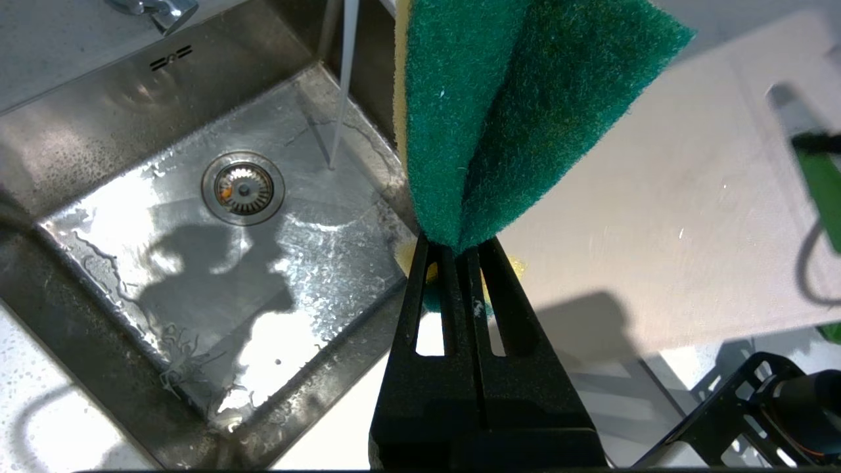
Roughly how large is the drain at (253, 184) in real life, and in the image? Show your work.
True size ≈ 11.4 cm
Edge pixels: (203, 199), (282, 177)
Apparent size = √((282 - 203)² + (199 - 177)²) = 82 px
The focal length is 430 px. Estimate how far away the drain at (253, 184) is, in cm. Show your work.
Distance from the camera = focal length × true size / apparent size = 430 × 11.4 / 82 = 59.8 cm
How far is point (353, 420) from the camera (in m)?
0.395
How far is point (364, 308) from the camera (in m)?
0.647
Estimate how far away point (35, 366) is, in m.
0.342
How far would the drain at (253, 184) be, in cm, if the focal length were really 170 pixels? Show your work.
Distance from the camera = focal length × true size / apparent size = 170 × 11.4 / 82 = 23.6 cm
